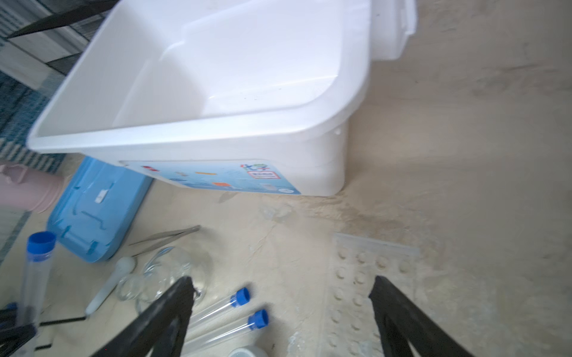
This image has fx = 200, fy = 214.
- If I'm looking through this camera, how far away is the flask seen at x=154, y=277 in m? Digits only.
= 0.218
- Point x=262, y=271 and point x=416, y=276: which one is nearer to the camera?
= point x=416, y=276
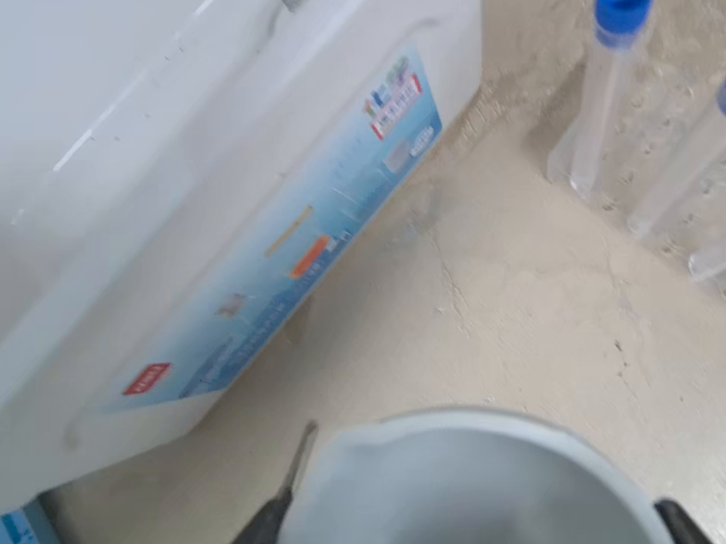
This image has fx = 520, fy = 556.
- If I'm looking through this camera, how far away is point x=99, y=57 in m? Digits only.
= 0.324
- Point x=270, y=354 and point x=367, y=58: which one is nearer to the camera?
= point x=367, y=58
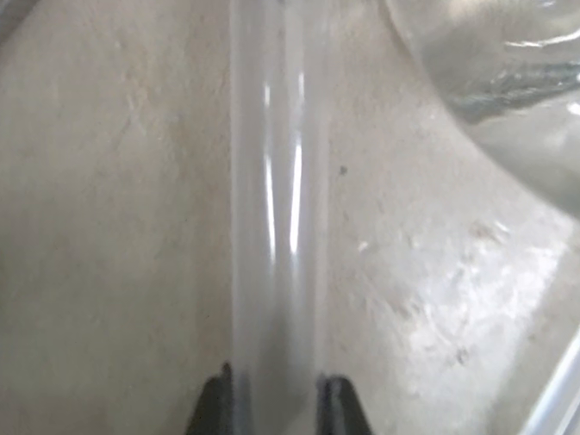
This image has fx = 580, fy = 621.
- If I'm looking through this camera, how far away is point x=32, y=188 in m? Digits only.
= 0.102
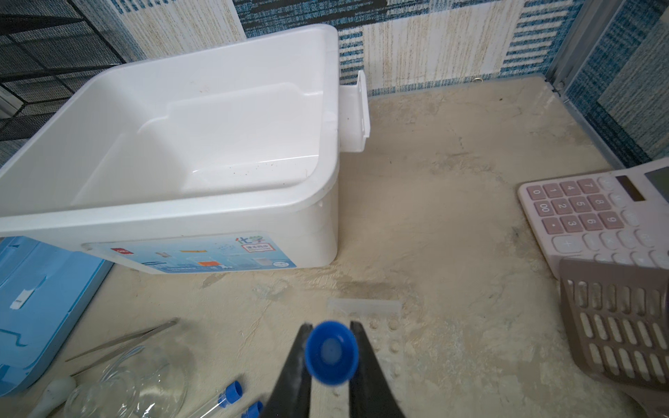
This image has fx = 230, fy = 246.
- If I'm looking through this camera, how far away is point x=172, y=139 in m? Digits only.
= 0.377
